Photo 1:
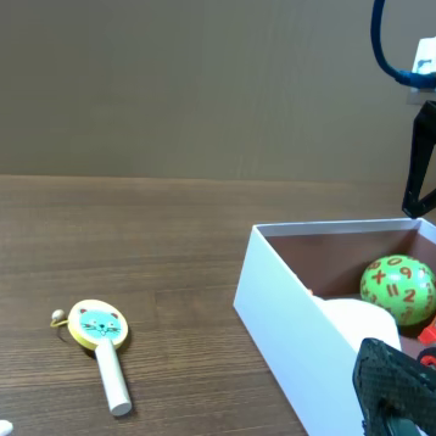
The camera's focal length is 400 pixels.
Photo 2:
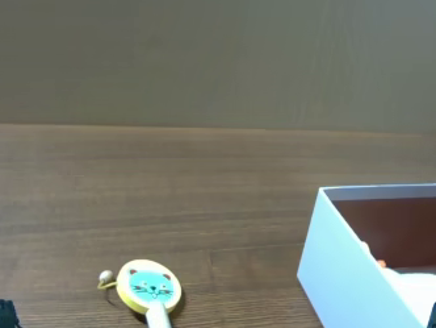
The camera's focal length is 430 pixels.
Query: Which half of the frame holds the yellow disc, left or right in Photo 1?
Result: left
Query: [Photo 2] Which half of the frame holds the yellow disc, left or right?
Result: left
